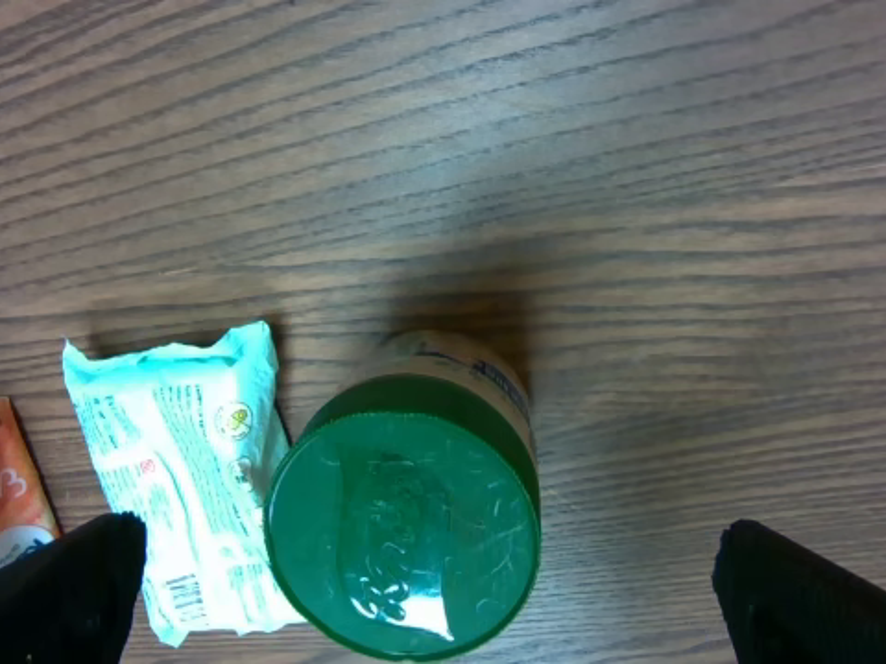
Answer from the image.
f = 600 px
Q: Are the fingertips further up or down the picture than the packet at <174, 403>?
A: down
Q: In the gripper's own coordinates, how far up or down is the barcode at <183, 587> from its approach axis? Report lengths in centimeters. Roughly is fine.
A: down by 11 cm
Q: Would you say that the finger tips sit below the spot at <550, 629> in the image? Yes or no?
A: no
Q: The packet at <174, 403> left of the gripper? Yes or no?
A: yes
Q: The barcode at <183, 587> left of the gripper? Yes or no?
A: yes
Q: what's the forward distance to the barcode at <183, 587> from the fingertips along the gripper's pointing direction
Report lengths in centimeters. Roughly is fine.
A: 9 cm
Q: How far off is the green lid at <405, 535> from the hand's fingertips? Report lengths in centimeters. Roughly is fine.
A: 4 cm
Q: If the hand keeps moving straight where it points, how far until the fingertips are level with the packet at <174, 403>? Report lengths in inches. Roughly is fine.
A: 4 in
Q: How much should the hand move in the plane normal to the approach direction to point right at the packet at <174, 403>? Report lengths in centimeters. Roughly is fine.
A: left by 9 cm / down by 3 cm
